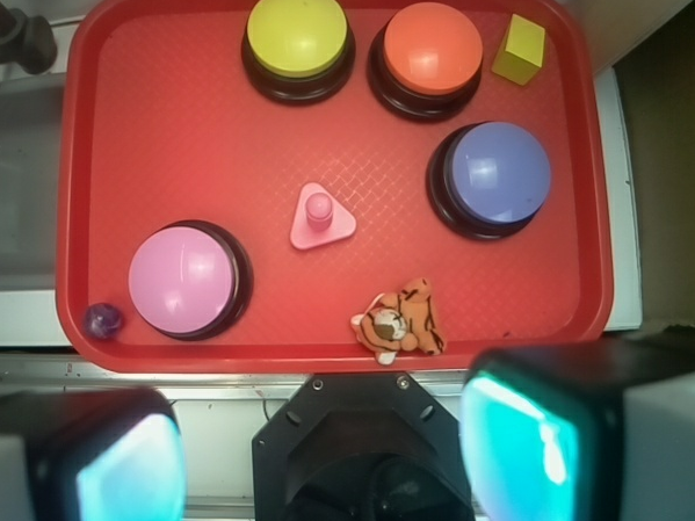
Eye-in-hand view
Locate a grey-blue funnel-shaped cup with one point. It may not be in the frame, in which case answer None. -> None
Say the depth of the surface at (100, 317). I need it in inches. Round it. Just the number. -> 9
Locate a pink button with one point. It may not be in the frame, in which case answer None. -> (183, 279)
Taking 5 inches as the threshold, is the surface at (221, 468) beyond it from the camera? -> Yes
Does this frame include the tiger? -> Yes
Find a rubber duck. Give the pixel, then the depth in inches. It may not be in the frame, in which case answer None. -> None
